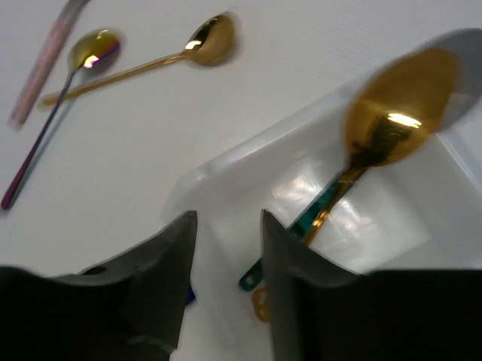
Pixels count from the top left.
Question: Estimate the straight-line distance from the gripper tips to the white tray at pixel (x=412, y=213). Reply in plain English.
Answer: The white tray at pixel (x=412, y=213) is located 147 mm from the end effector's fingertips.

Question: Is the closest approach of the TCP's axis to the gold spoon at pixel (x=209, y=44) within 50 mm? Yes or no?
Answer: Yes.

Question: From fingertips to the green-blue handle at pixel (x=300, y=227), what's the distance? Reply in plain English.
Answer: The gap between the jaw tips and the green-blue handle at pixel (x=300, y=227) is about 64 mm.

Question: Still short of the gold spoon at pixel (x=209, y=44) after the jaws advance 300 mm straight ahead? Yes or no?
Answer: No.

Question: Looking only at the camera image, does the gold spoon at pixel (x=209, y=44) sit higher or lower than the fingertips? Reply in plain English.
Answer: The gold spoon at pixel (x=209, y=44) is higher in the camera image.

